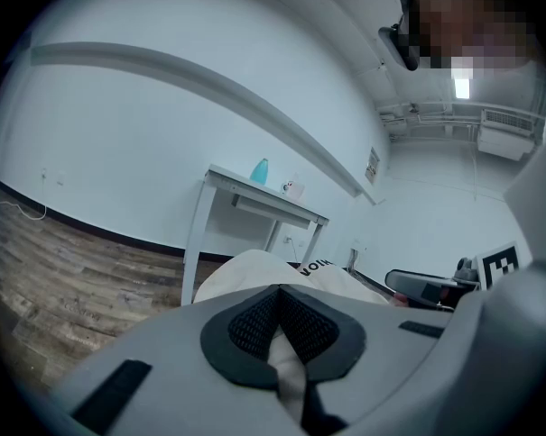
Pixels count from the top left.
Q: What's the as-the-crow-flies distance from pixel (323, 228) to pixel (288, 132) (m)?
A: 0.98
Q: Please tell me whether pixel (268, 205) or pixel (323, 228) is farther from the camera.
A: pixel (323, 228)
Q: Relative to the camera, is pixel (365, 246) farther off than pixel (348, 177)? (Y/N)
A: Y
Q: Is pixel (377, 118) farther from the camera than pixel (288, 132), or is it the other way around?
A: pixel (377, 118)
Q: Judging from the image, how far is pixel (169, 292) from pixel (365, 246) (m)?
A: 2.54
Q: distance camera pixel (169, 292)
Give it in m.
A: 0.65
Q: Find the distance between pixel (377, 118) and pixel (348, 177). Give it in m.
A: 1.37
